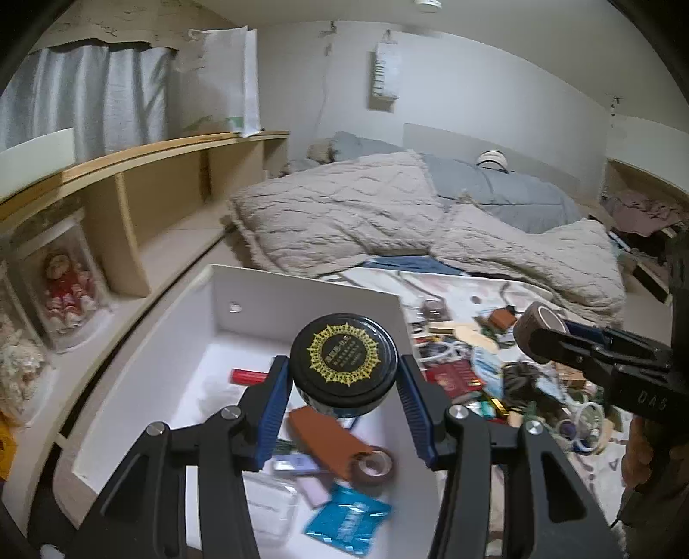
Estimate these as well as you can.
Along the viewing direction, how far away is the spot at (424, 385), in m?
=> 0.093
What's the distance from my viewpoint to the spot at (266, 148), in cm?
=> 112.2
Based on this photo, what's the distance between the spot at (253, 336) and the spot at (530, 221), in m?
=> 1.076
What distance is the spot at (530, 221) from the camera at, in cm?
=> 84.9
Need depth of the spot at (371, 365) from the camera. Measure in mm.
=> 109
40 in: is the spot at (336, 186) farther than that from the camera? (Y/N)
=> N
